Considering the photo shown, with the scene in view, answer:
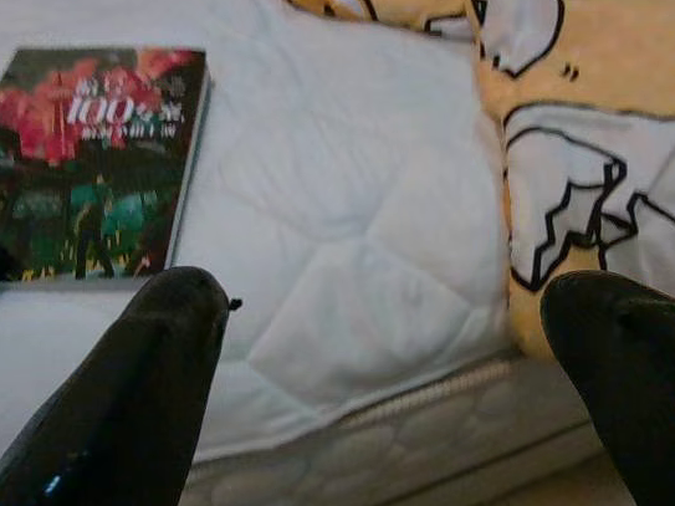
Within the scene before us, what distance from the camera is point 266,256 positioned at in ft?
1.02

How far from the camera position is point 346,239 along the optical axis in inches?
12.97

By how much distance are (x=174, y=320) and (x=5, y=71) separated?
38.8 centimetres

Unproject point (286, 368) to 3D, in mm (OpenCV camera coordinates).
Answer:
(-30, 68, 296)

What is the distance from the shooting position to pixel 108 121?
0.35 m

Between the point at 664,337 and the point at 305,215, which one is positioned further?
the point at 305,215

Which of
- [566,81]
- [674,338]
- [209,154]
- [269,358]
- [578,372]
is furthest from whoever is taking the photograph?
[566,81]

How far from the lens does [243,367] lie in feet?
0.95

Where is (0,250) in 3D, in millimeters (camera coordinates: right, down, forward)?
(-184, -1, 280)

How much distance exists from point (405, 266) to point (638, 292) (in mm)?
249

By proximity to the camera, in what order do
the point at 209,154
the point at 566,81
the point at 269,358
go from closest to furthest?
the point at 269,358 < the point at 209,154 < the point at 566,81

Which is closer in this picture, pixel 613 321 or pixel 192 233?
pixel 613 321

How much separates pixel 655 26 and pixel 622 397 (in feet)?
1.58

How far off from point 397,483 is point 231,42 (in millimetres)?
420

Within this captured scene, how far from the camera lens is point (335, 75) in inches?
17.21

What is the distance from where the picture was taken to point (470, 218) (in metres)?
0.35

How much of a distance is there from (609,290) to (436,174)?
294mm

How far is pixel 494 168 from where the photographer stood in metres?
0.38

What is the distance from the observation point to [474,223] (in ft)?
1.14

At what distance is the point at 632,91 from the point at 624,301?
1.310 feet

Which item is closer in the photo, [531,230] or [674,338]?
[674,338]

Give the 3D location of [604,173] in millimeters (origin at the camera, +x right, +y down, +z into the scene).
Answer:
(189, -56, 350)

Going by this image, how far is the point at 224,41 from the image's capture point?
45.8 cm
